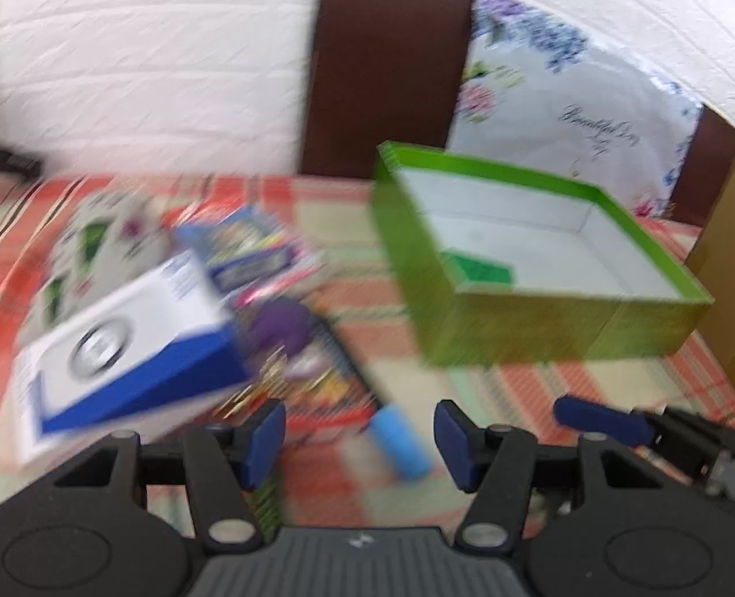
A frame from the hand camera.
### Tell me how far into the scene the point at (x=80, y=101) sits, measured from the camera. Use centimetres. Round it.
Roughly 36 centimetres from the viewpoint.

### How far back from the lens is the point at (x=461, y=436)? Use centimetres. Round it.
11 centimetres, roughly.

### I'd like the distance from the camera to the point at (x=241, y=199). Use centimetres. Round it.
Somewhere near 40 centimetres.

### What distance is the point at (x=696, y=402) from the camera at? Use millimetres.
Close to 293 millimetres.

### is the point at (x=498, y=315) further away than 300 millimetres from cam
No

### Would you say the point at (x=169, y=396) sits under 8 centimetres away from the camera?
No

